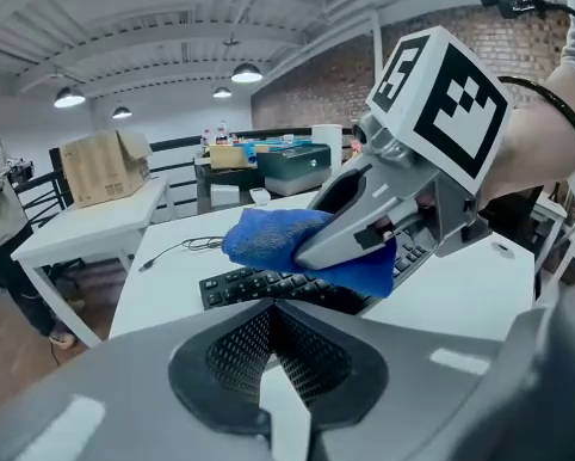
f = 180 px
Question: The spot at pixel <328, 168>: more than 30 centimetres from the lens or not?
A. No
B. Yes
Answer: B

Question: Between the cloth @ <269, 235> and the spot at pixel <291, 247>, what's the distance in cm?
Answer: 2.1 centimetres.

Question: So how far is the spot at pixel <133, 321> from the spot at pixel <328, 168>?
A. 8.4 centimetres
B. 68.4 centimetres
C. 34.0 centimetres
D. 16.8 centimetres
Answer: B

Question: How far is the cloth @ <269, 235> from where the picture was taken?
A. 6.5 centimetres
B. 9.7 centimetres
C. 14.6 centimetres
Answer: C

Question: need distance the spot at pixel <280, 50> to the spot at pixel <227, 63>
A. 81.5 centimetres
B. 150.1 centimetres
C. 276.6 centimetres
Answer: B

